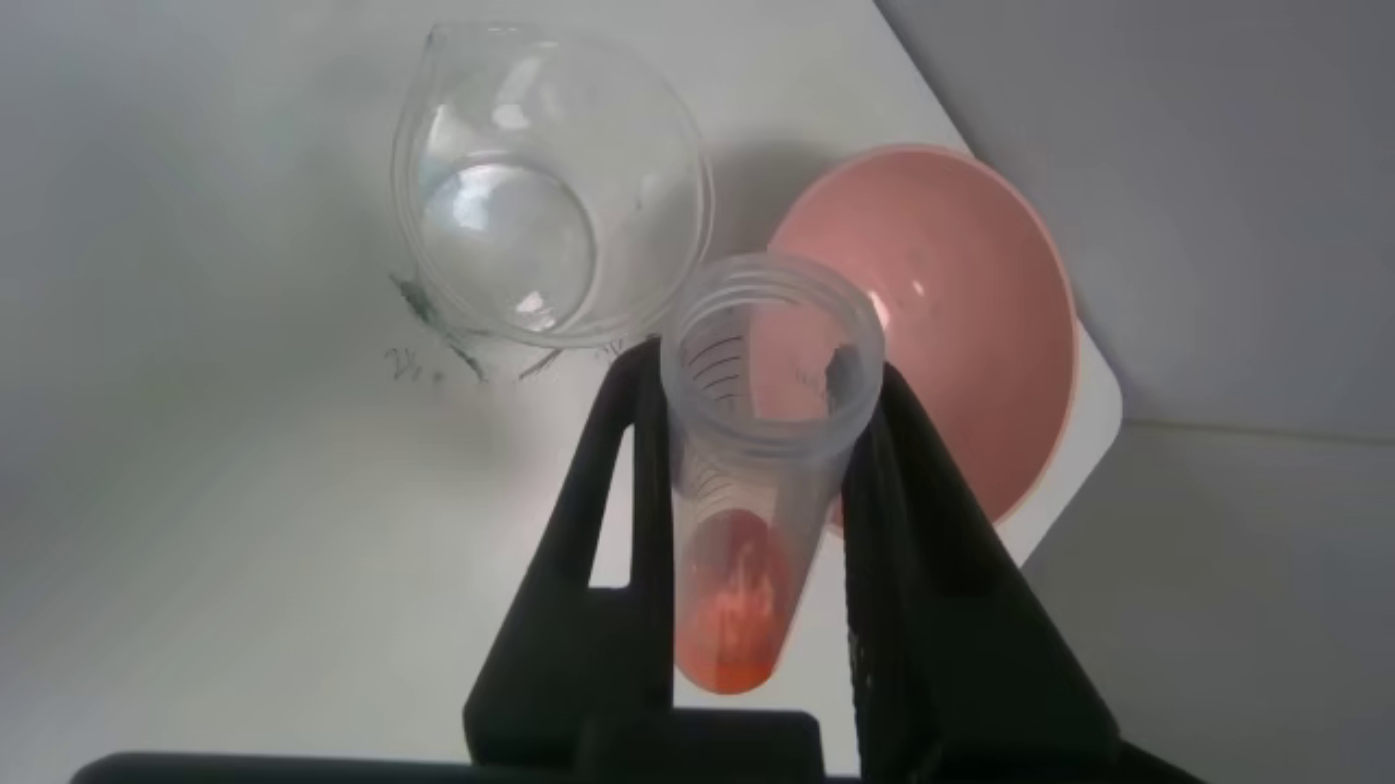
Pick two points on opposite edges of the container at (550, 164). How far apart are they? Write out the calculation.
Real size: about 12.5 cm
Opposite edges: (393, 161), (711, 214)
Apparent size = sqrt((711 - 393)^2 + (214 - 161)^2) = 322 px
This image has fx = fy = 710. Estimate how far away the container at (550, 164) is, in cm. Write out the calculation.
Distance = focal length * real size / apparent size = 710 * 12.5 / 322 = 27.6 cm
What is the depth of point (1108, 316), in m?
0.372
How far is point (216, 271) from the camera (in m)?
0.235
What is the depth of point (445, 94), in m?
0.260
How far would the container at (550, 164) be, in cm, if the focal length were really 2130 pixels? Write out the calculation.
Distance = focal length * real size / apparent size = 2130 * 12.5 / 322 = 82.7 cm
